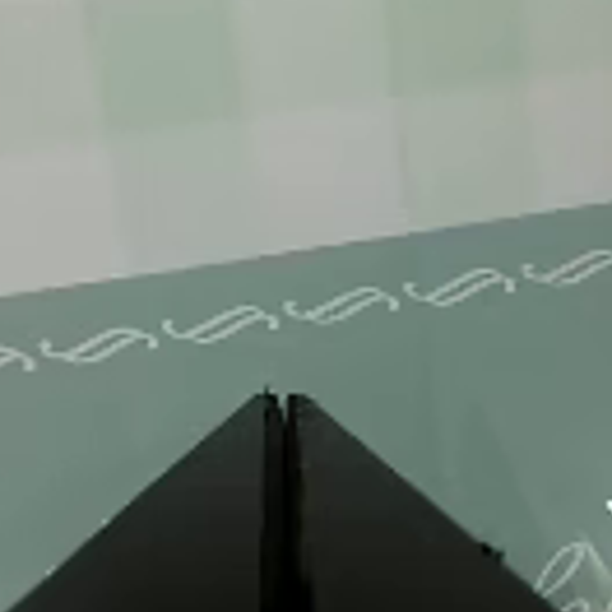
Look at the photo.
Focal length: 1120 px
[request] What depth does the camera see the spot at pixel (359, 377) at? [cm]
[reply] It's roughly 33.3 cm from the lens.
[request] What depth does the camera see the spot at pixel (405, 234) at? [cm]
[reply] It's roughly 32.0 cm from the lens.
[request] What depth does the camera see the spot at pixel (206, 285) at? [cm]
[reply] It's roughly 31.8 cm from the lens.
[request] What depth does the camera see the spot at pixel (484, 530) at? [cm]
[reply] It's roughly 35.5 cm from the lens.
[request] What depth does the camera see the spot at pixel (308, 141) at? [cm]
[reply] It's roughly 30.8 cm from the lens.
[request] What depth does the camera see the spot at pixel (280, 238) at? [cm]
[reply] It's roughly 31.6 cm from the lens.
